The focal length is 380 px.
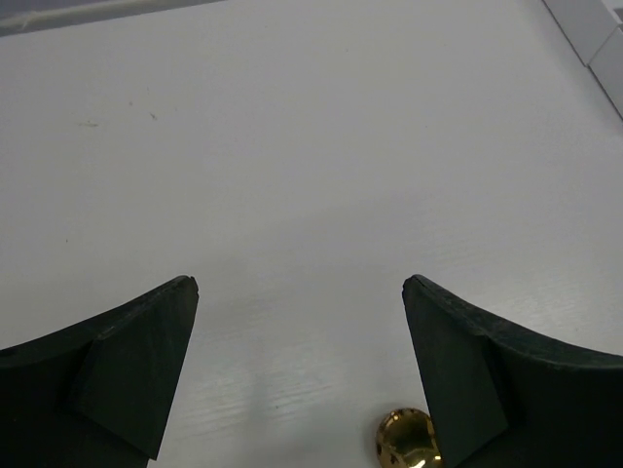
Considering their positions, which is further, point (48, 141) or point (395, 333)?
point (48, 141)

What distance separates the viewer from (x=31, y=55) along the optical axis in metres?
0.351

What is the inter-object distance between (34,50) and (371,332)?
0.396m

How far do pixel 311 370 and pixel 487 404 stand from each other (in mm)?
172

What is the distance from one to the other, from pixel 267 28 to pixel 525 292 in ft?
1.055

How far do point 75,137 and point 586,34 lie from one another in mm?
456

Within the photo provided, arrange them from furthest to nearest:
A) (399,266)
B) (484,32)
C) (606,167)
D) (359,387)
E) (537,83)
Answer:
(484,32), (537,83), (606,167), (399,266), (359,387)

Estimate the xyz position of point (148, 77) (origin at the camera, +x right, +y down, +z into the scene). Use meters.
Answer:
(-0.149, -0.145, 0.339)

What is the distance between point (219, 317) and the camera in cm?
25.4

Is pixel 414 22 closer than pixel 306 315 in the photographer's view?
No

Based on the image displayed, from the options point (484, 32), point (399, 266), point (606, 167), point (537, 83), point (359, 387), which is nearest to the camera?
point (359, 387)

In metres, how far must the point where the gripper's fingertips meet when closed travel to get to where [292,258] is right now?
0.122

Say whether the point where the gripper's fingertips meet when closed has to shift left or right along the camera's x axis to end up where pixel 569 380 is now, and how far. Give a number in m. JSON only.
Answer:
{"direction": "right", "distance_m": 0.043}

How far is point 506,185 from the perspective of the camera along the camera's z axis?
0.966 feet

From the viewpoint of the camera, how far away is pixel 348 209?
28.6 centimetres

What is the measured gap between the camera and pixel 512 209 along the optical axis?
28.6 cm

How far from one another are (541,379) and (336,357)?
0.192 m

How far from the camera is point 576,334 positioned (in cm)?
24.9

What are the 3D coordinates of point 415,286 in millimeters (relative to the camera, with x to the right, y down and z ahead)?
(37, 17, 138)

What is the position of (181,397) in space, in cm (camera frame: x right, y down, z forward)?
(-8.2, 9.8, 23.5)

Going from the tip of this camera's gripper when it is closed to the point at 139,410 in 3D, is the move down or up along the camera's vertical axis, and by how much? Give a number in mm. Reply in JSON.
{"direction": "down", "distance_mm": 30}

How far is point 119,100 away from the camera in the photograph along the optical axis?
12.96 inches

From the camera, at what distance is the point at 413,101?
1.074 ft

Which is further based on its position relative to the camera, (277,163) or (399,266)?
(277,163)

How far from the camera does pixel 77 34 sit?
0.361m

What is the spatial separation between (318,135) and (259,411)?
8.32 inches

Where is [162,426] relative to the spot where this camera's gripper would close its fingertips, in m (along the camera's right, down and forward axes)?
(-0.042, 0.042, -0.032)
